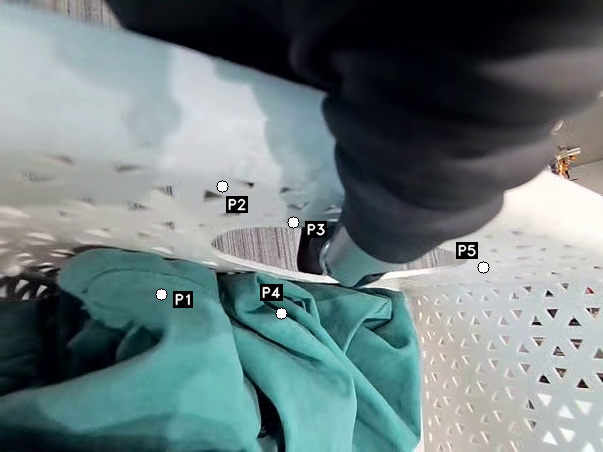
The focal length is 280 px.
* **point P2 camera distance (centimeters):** 7.4
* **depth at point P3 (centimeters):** 9.6
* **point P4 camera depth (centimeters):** 14.1
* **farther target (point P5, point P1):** point P5
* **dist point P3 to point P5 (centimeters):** 12.2
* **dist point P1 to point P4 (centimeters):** 5.5
